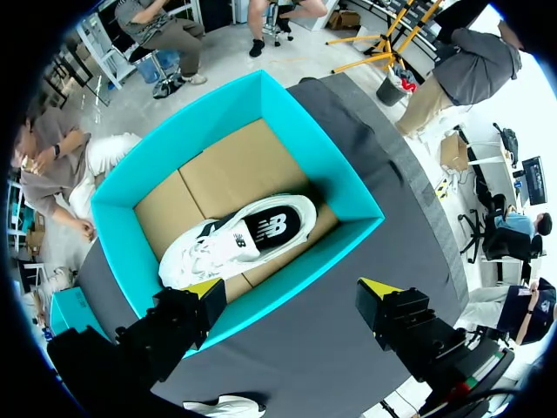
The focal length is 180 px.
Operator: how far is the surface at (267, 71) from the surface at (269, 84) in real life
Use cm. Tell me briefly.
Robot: Straight line: 144.6 cm.
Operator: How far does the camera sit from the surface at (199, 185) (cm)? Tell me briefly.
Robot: Looks like 32.2 cm.
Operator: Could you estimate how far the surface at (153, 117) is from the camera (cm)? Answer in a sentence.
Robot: It's about 105.5 cm away.
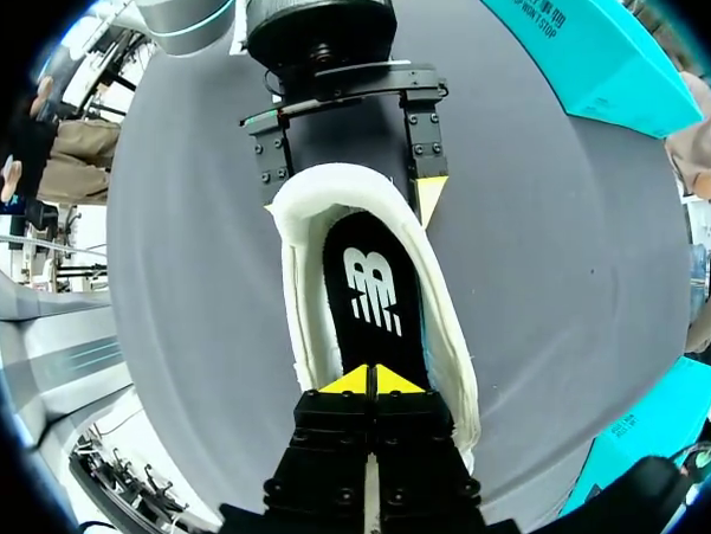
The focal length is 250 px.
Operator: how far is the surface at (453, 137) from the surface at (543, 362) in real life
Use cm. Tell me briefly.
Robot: Straight line: 21.8 cm.
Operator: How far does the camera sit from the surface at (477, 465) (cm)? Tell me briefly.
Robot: Looks like 17.4 cm.
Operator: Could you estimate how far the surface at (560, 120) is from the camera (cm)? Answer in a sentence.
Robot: It's about 16.0 cm away.
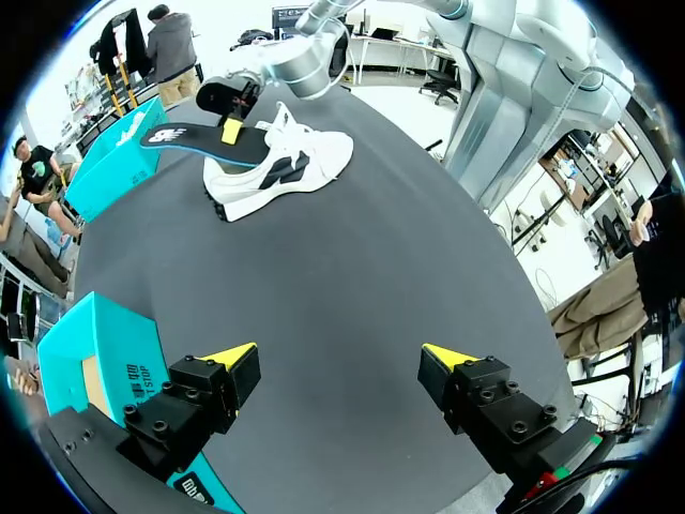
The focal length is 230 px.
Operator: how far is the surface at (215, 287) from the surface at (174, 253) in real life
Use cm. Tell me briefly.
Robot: Straight line: 11.9 cm.
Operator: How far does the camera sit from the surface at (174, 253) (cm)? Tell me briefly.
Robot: Looks like 32.1 cm.
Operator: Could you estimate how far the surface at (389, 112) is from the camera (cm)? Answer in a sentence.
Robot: It's about 198.0 cm away.
